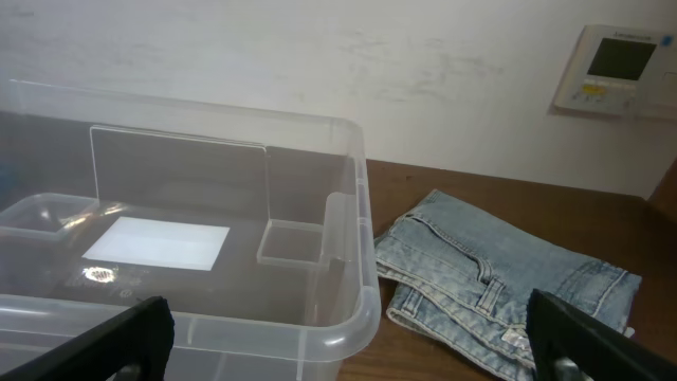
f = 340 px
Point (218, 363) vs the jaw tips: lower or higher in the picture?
lower
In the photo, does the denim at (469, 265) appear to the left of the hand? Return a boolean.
false
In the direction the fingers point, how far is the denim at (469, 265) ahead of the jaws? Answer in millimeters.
215 millimeters
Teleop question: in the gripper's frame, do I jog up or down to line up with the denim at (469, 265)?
down
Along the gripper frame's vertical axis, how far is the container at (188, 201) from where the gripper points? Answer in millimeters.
111 millimeters down
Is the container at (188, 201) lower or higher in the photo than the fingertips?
higher
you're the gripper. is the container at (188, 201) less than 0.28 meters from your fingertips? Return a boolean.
false
